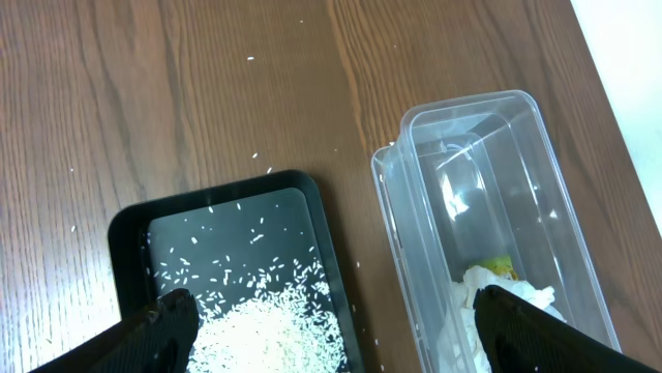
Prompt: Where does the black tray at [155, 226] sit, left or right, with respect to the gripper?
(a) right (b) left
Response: b

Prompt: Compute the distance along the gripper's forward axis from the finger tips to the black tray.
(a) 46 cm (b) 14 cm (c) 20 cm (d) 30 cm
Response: c

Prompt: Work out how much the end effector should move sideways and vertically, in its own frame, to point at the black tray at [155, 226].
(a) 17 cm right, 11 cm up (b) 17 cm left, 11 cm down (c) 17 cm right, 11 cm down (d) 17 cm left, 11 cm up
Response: b

